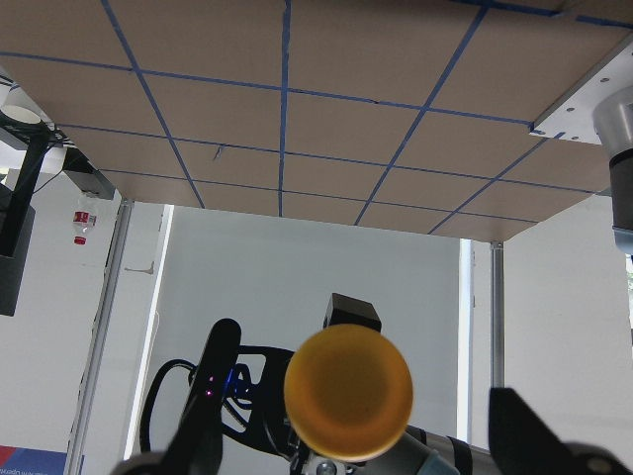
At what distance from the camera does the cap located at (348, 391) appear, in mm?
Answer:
about 166mm
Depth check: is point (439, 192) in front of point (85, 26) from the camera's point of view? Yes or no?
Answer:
no
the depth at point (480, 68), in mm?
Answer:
about 666mm
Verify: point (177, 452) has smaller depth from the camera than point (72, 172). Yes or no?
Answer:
yes
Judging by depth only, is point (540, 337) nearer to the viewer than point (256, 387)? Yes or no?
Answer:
no
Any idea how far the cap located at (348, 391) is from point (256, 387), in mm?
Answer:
about 183mm
